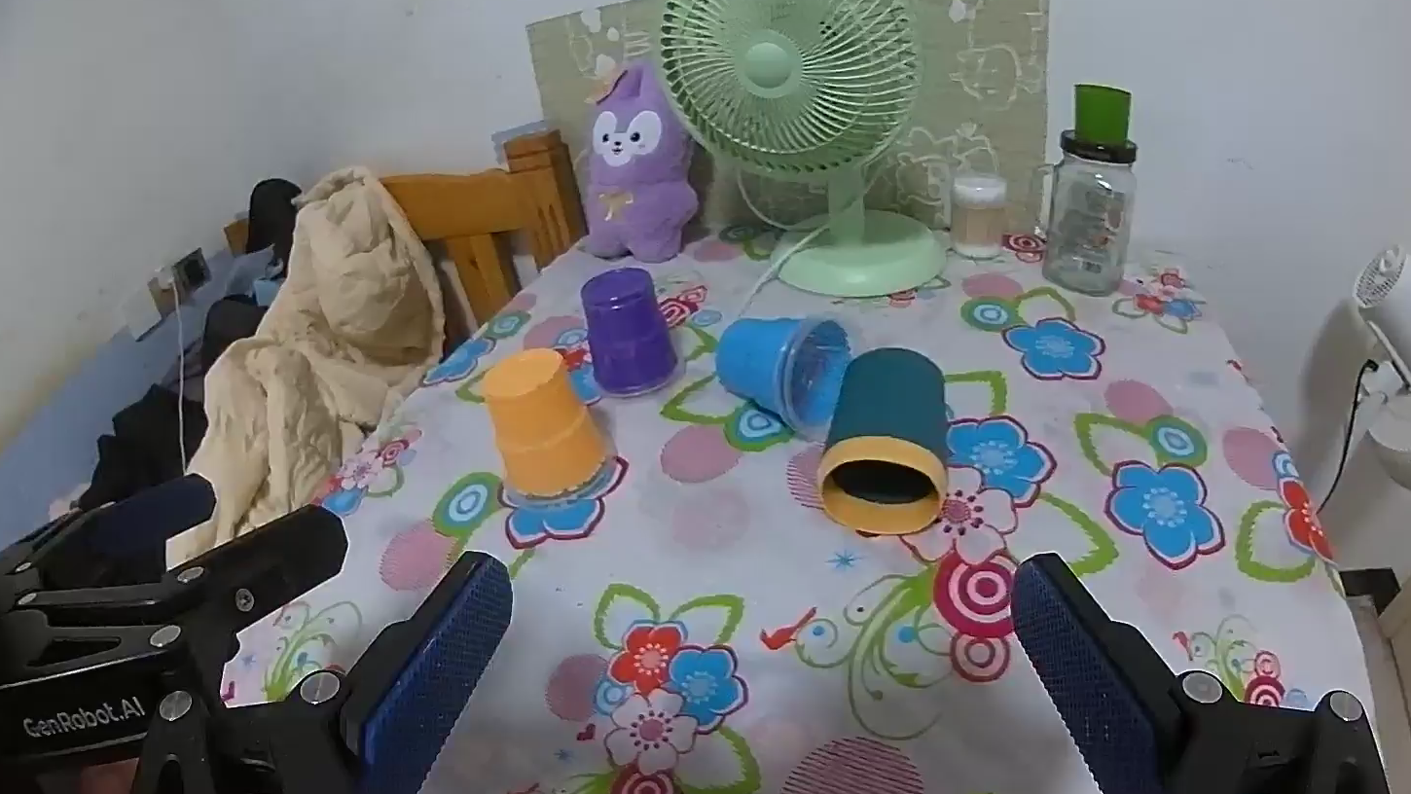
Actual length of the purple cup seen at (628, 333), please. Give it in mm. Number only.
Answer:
92
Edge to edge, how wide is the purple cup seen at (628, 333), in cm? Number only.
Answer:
5.8
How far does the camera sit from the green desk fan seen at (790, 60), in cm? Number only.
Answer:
37.8
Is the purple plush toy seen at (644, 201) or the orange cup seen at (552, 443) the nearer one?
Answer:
orange cup
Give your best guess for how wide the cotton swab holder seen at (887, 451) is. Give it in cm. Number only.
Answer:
6.3
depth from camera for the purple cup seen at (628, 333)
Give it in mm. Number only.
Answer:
412
